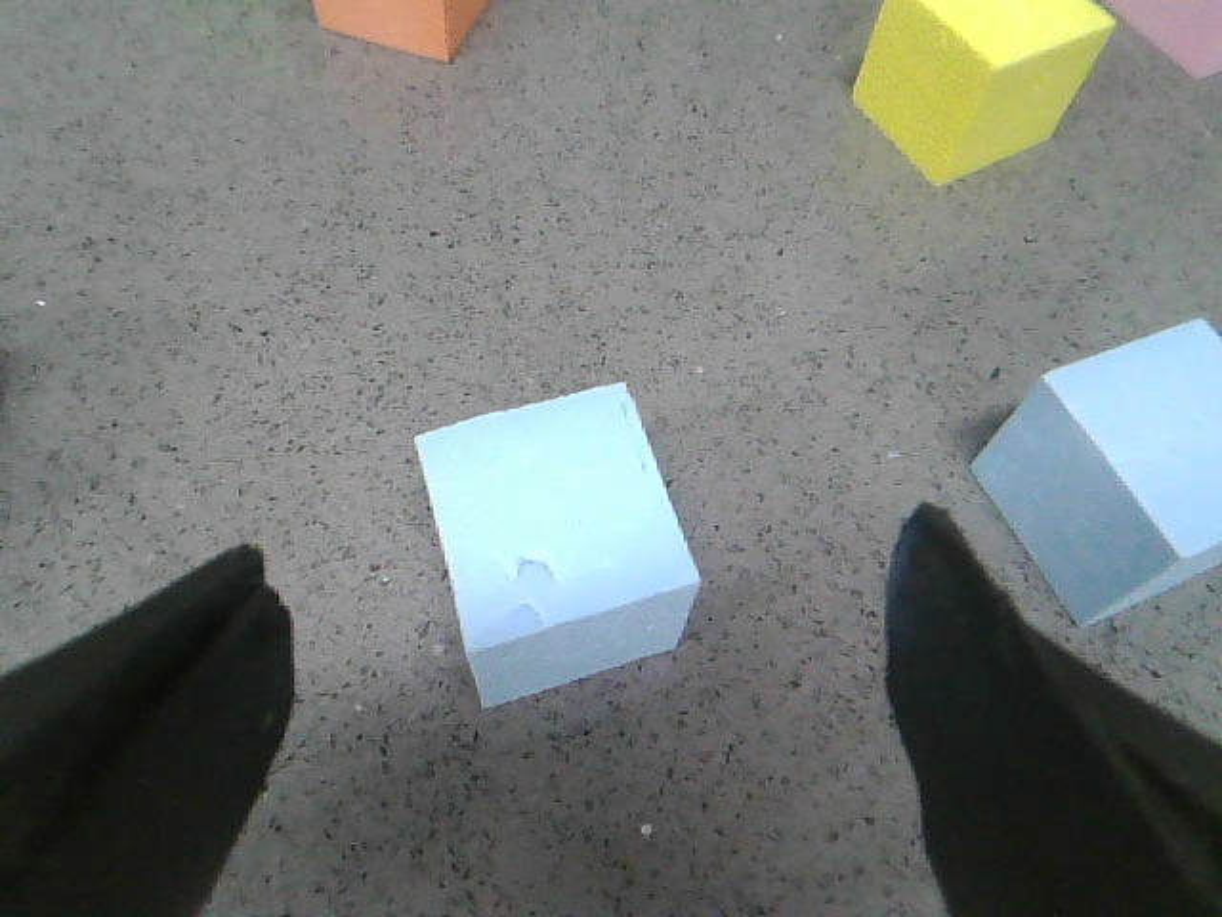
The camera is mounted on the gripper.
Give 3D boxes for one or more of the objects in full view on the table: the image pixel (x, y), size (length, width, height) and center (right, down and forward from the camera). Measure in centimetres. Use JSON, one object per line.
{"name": "light blue cube", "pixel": [568, 556], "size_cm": [6.2, 5.8, 5.9], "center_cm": [-1.6, 2.7, 26.4]}

